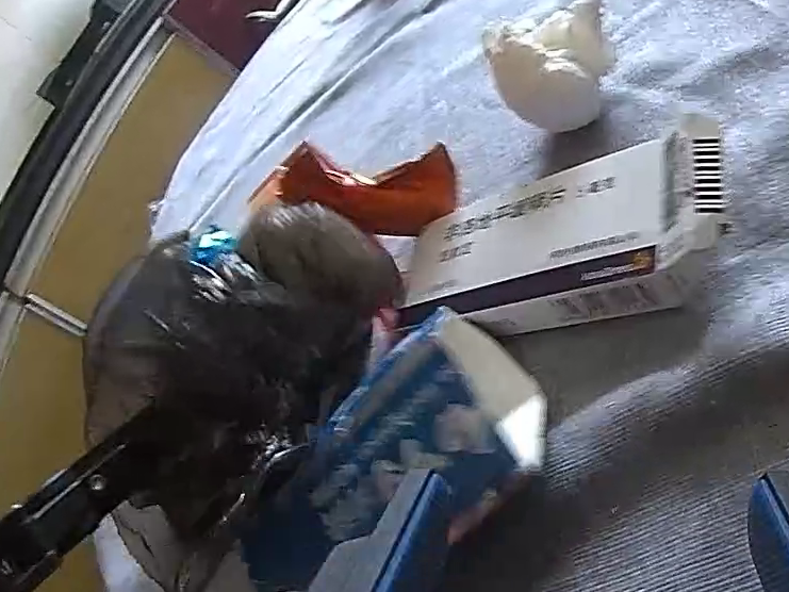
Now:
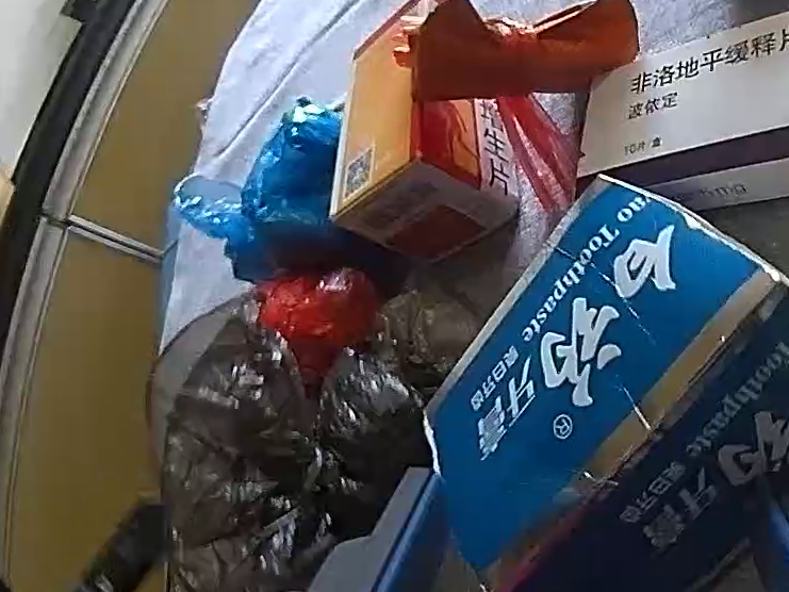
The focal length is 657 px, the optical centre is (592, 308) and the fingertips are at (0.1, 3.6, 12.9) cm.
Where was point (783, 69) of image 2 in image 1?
[546, 223]
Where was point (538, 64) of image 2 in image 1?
[376, 212]
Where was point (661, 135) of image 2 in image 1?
[455, 278]
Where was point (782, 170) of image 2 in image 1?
[534, 308]
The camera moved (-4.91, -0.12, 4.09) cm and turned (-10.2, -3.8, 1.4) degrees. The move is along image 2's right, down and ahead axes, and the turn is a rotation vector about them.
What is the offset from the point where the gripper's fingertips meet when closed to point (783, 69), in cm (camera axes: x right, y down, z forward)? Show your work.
In image 1: (546, 223)
Lens distortion: too large to triangulate
Depth by eye ≈ 14.8 cm
Right of the camera ≈ 4.7 cm
Down from the camera ≈ -5.8 cm
Offset = (right, down, depth) - fingertips = (4.7, -5.8, 14.8) - (0.1, 3.6, 12.9) = (4.6, -9.4, 1.9) cm
Would the fingertips close on that exact spot? no
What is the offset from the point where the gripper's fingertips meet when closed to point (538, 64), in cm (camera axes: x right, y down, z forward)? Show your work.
In image 1: (376, 212)
Lens distortion: too large to triangulate
Depth by eye ≈ 18.1 cm
Right of the camera ≈ -1.6 cm
Down from the camera ≈ -7.1 cm
Offset = (right, down, depth) - fingertips = (-1.6, -7.1, 18.1) - (0.1, 3.6, 12.9) = (-1.7, -10.7, 5.2) cm
Would the fingertips close on that exact spot? no
